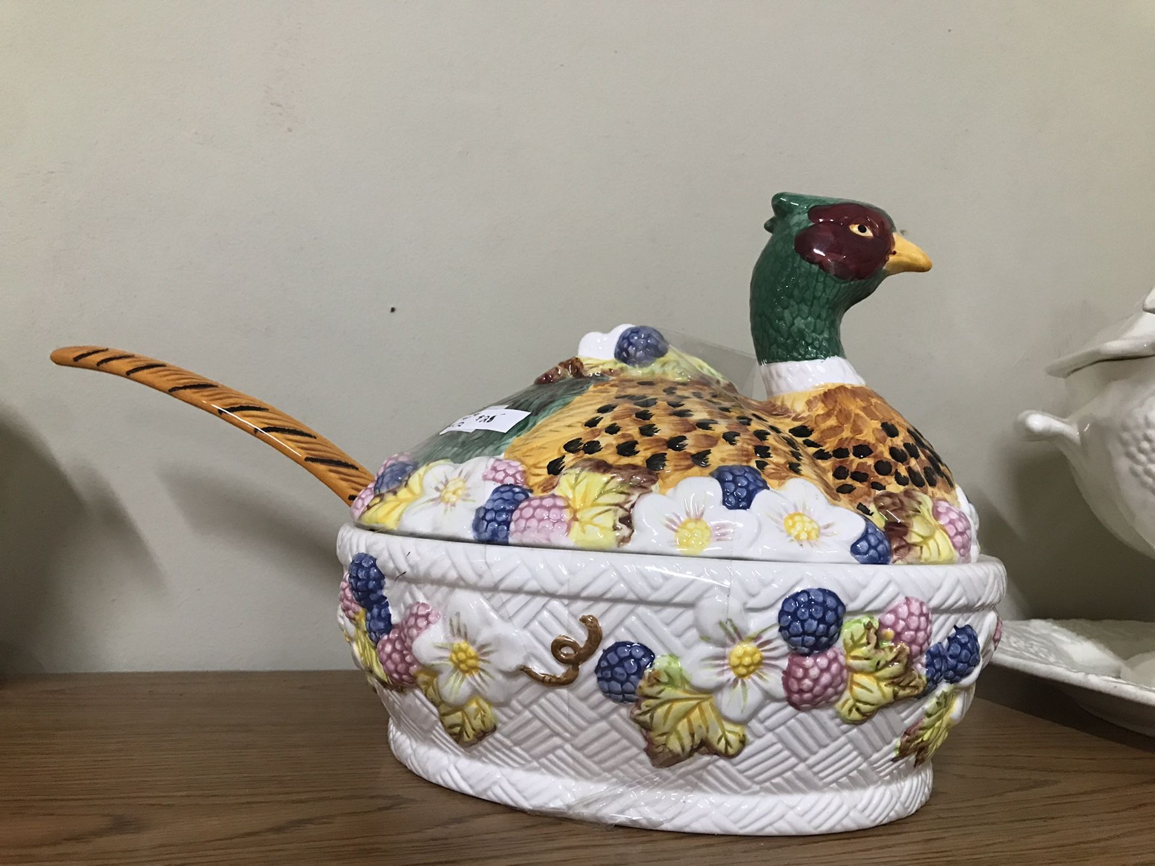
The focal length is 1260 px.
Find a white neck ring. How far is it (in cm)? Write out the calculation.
Pixel: (807, 375)
Edges: (762, 379), (856, 371)
Size in pixels = sqrt((856 - 762)^2 + (379 - 371)^2) = 94 px
Real size ≈ 4.9 cm
Distance = focal length * real size / size in pixels = 1260 * 4.9 / 94 = 65.7 cm
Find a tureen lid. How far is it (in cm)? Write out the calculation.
Pixel: (703, 434)
Edges: (353, 508), (879, 397)
Size in pixels = sqrt((879 - 353)^2 + (508 - 397)^2) = 538 px
Real size ≈ 25.8 cm
Distance = focal length * real size / size in pixels = 1260 * 25.8 / 538 = 60.4 cm
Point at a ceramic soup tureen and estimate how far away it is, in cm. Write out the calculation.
Pixel: (670, 568)
Edges: (60, 360), (1003, 575)
Size in pixels = sqrt((1003 - 60)^2 + (575 - 360)^2) = 967 px
Real size ≈ 44.2 cm
Distance = focal length * real size / size in pixels = 1260 * 44.2 / 967 = 57.6 cm
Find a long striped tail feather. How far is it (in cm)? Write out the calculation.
Pixel: (230, 412)
Edges: (57, 350), (371, 479)
Size in pixels = sqrt((371 - 57)^2 + (479 - 350)^2) = 339 px
Real size ≈ 19.4 cm
Distance = focal length * real size / size in pixels = 1260 * 19.4 / 339 = 72.1 cm
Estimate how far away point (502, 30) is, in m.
0.864
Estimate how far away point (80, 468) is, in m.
0.811
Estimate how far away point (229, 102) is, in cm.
82.5
